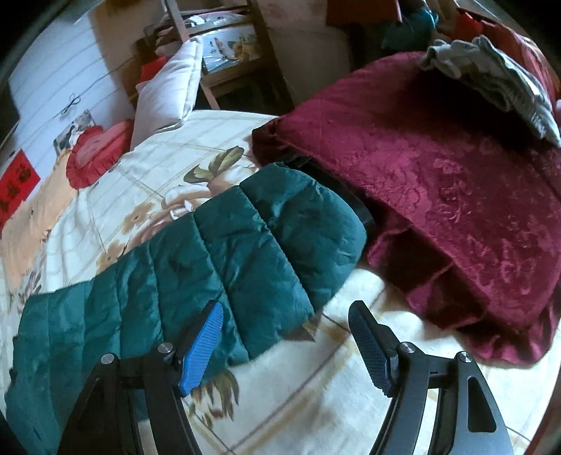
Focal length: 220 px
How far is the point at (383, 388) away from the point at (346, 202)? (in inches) 4.3
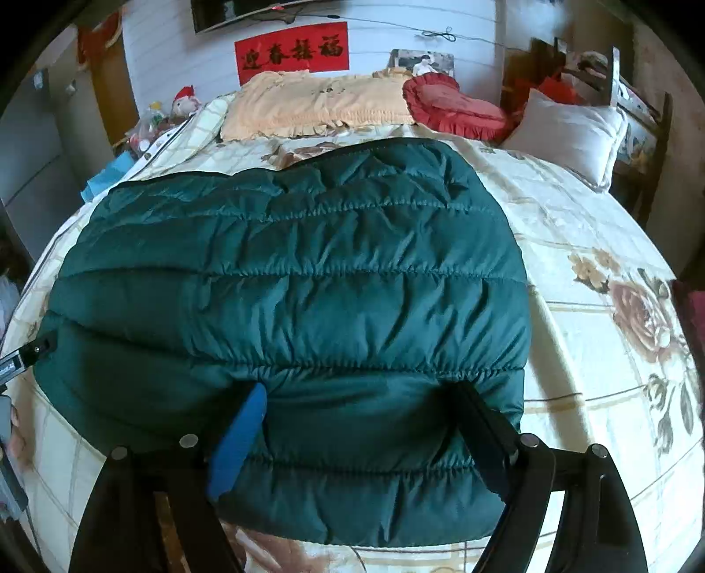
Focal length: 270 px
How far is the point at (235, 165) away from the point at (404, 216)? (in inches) 18.4
